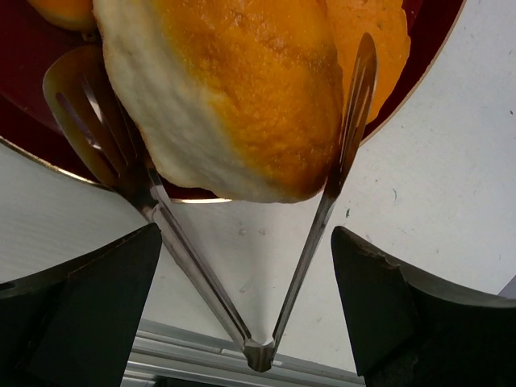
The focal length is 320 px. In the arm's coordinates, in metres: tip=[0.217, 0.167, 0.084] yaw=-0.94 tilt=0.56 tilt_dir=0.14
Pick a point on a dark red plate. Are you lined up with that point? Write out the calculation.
Dark red plate: at (33, 43)
Spot straight below the gripper: (225, 195)
Gap right in the image ≈ -0.090 m
Gap up in the image ≈ 0.083 m
Image right, in the arm's axes = (cos(yaw), sin(yaw)) = (cos(-0.94), sin(-0.94)) = (0.590, -0.808)
Image up, in the arm's axes = (-sin(yaw), cos(yaw)) = (0.808, 0.590)
Move = gap right × image right + gap up × image up = -0.090 × (0.590, -0.808) + 0.083 × (0.808, 0.590) = (0.014, 0.122) m
Target = tip + move = (0.217, 0.167) + (0.014, 0.122) = (0.231, 0.289) m
Length of the move = √(0.014² + 0.122²) = 0.123 m
Lined up (within 0.02 m)? 0.123 ≥ 0.02, so no
